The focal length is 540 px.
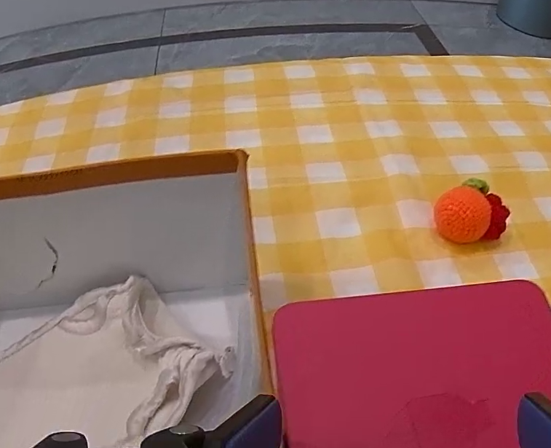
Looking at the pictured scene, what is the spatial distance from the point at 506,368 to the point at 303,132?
0.316 meters

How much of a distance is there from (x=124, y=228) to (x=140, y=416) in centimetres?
10.2

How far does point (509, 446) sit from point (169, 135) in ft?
1.246

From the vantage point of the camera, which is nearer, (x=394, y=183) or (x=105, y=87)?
(x=394, y=183)

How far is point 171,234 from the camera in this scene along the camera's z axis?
30.9cm

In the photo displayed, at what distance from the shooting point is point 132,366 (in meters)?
0.298

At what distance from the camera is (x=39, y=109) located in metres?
0.505

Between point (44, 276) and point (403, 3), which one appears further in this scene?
point (403, 3)

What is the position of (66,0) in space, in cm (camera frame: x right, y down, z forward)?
(-66.5, -67.6, 147.6)

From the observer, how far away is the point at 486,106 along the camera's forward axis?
0.498m

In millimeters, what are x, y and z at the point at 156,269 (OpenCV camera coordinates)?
(-73, 26, 328)

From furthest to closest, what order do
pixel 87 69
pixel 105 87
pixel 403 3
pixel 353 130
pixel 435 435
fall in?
pixel 403 3, pixel 87 69, pixel 105 87, pixel 353 130, pixel 435 435

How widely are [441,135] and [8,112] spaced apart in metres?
0.429

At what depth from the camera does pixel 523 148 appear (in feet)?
1.469

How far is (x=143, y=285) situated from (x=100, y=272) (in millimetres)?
28

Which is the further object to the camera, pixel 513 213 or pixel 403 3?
pixel 403 3

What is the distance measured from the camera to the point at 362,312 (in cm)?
20.5

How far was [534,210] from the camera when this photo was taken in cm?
39.9

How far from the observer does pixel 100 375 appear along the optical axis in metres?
0.298

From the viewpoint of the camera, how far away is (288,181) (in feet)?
1.370

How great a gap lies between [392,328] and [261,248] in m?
0.183

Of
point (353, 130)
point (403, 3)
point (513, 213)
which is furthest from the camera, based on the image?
point (403, 3)

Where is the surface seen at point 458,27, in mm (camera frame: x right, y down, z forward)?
(522, -605, 1501)
